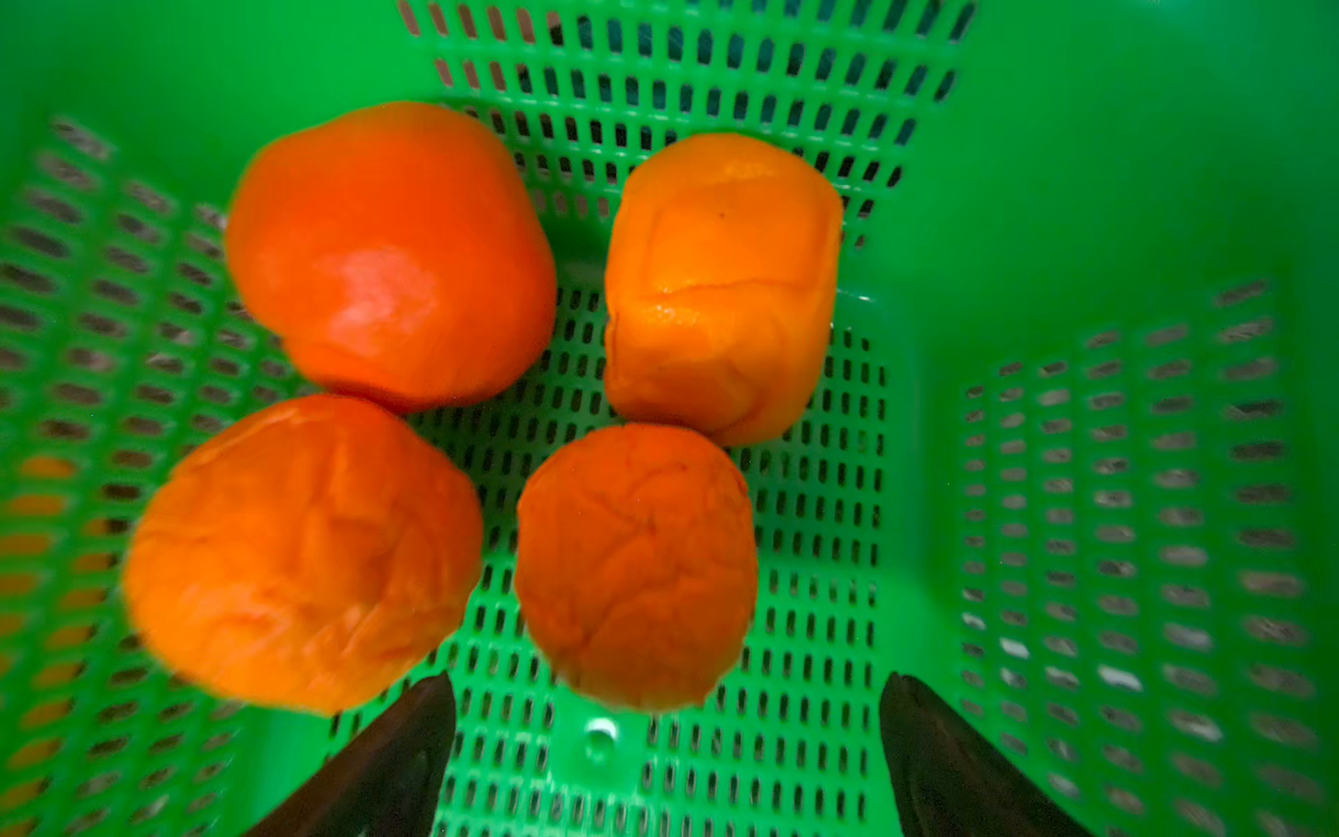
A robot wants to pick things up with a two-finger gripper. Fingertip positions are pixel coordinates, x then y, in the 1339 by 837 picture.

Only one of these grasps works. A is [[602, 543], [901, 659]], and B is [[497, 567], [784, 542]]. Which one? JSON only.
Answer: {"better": "B", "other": "finger_hits_object"}

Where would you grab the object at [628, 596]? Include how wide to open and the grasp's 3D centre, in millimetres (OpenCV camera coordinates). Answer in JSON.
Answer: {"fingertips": [[499, 483], [780, 629]], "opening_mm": 83, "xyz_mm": [-7, 31, 125]}

